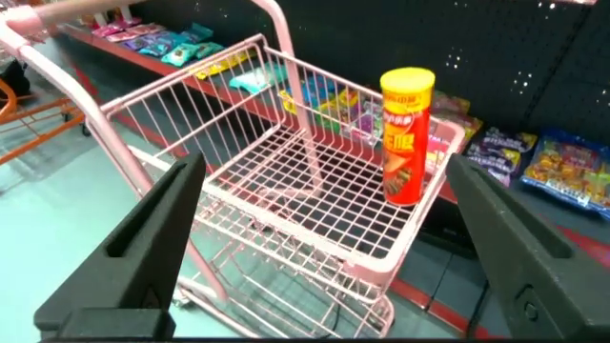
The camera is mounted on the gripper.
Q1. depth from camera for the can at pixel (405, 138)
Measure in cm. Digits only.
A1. 43.2

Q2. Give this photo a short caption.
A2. Shopping cart beside snack shelves

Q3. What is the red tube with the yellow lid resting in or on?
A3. The red tube is in the upper basket of the pink shopping cart.

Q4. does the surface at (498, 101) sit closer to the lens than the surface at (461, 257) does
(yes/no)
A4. yes

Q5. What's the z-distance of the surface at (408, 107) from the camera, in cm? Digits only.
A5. 40.3

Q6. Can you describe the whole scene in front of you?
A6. A pale pink shopping cart stands on a light greenish floor, with a red, yellow-lidded tube in its upper basket. Behind it, colorful snack packets lie on a low shelf against a dark pegboard wall. The two dark jaws of your gripper reach in from the left and right edges.

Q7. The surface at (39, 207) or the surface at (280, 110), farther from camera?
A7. surface at (39, 207)

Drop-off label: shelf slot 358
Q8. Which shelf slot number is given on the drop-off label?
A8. The drop-off label gives shelf slot 358.

